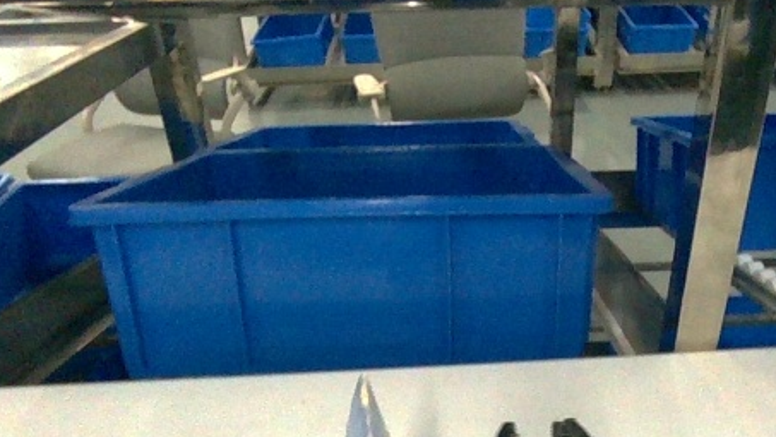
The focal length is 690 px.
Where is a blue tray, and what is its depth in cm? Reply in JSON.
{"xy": [264, 259], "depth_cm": 61.0}
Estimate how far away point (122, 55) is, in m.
0.976
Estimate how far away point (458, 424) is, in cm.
52.1
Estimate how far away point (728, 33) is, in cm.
45.9
